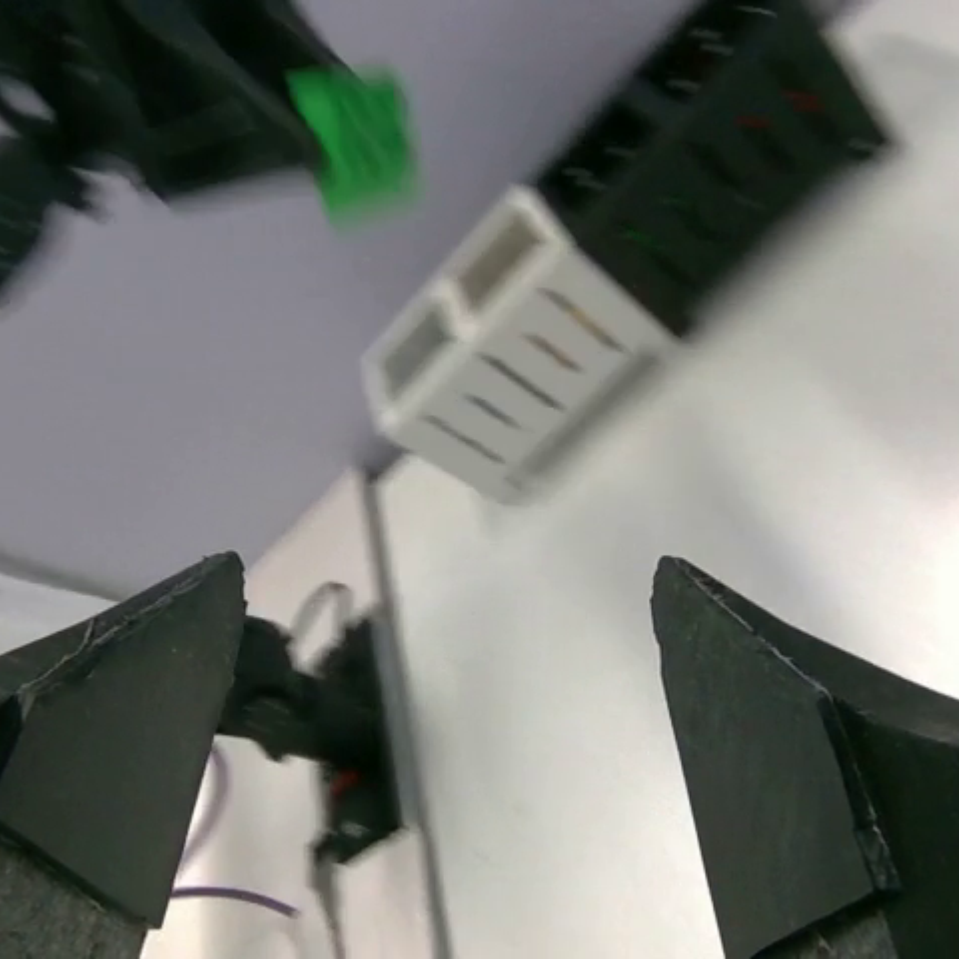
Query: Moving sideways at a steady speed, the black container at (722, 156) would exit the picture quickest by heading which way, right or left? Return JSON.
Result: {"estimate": "right"}
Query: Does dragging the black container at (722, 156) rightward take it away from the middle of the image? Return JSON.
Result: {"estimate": "yes"}
